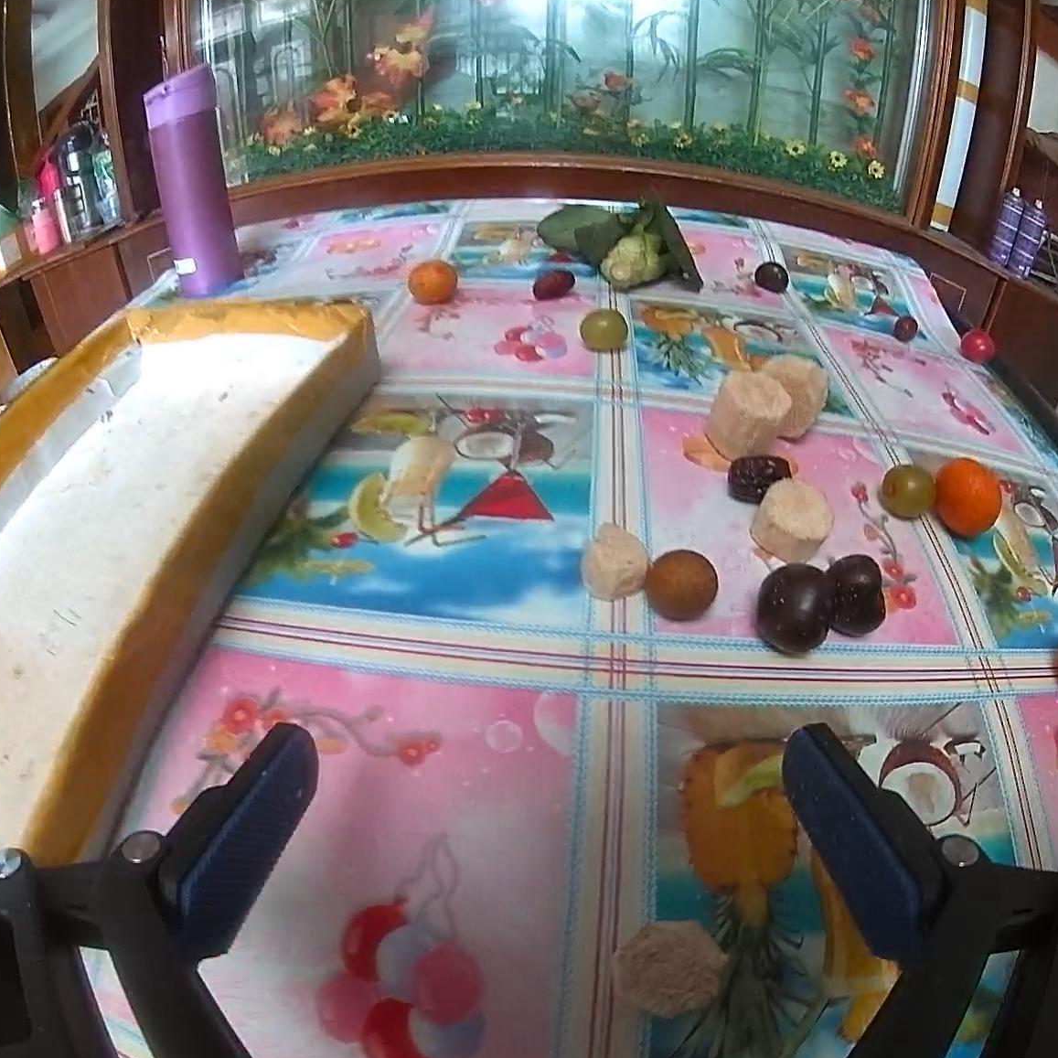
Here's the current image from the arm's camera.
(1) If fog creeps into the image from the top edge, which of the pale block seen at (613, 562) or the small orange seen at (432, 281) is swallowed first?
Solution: the small orange
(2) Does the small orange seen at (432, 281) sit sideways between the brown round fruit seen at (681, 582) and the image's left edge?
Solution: yes
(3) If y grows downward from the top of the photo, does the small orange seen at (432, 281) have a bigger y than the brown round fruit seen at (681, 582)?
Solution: no
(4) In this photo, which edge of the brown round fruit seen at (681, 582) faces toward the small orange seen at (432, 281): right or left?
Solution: left
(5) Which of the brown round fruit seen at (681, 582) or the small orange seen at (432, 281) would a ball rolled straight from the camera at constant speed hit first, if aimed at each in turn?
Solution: the brown round fruit
